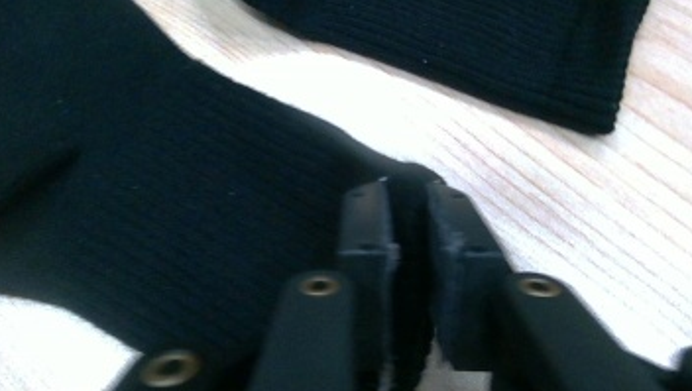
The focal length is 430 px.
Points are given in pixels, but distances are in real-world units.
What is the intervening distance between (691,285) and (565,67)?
0.234 ft

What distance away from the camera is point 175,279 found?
9.3 cm

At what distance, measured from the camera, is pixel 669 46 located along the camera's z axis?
0.14m

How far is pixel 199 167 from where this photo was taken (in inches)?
4.29

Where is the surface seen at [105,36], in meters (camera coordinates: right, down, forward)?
(-0.074, -0.049, 0.135)

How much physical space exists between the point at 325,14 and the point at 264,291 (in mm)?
95

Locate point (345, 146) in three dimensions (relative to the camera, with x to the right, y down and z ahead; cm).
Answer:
(0.0, -1.2, 10.8)

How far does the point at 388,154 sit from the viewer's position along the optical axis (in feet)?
0.38

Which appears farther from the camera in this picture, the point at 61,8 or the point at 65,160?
the point at 61,8

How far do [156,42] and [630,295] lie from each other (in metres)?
0.15

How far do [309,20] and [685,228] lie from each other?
0.423 feet

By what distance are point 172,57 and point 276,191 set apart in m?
0.06

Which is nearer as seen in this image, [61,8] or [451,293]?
[451,293]

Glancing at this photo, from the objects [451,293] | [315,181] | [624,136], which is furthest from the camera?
[624,136]

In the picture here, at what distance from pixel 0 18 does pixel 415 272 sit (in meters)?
0.15

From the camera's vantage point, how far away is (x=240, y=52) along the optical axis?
14.0cm

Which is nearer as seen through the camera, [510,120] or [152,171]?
[152,171]

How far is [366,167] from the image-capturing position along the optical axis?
0.10 m

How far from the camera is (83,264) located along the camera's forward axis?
0.10 m

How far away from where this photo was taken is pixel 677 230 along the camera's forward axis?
115 mm

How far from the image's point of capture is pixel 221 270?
0.312 ft

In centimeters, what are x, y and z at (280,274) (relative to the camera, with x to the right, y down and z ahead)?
(-1.5, 1.7, 9.5)

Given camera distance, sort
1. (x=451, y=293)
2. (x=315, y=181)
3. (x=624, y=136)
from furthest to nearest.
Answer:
(x=624, y=136), (x=315, y=181), (x=451, y=293)
